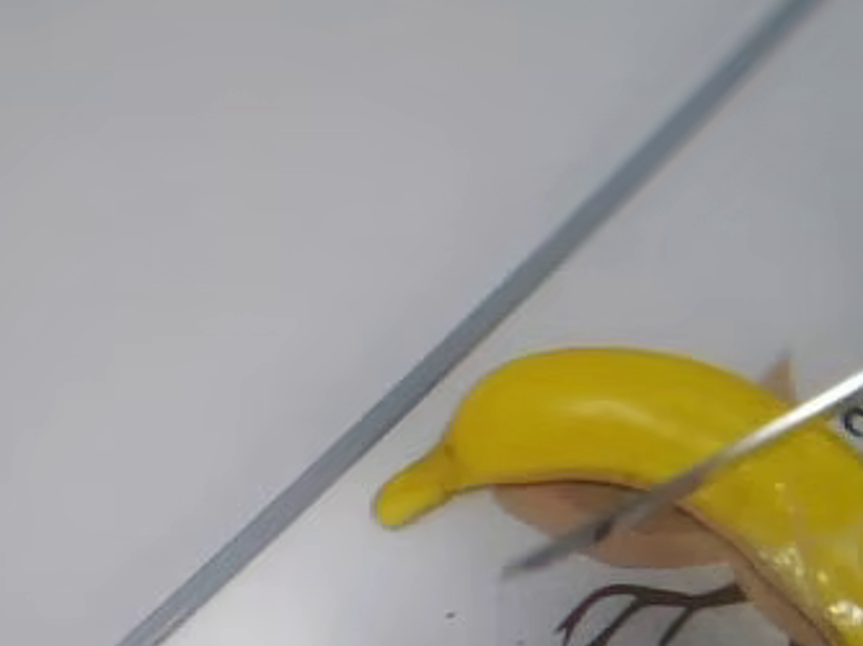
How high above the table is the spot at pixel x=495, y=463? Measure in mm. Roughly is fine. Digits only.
23
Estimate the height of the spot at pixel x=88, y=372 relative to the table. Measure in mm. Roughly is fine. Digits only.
0
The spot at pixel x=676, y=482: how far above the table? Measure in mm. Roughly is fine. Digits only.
30
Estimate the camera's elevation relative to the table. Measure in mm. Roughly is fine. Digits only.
339
